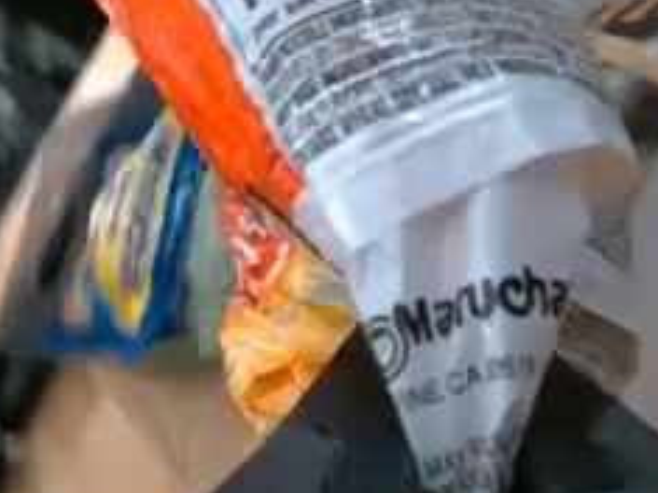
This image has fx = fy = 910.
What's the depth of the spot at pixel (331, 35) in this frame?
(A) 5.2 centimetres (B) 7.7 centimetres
(B)
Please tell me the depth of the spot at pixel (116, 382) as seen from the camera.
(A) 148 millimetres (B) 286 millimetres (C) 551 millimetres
(C)
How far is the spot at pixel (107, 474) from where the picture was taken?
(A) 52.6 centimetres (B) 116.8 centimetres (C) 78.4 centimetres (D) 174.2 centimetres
(A)
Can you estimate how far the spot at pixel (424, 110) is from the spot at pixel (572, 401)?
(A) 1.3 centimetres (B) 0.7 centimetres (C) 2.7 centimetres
(C)
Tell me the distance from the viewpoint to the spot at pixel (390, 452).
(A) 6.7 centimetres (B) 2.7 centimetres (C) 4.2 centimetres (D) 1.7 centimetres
(A)
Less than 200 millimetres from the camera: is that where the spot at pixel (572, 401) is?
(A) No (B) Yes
(B)
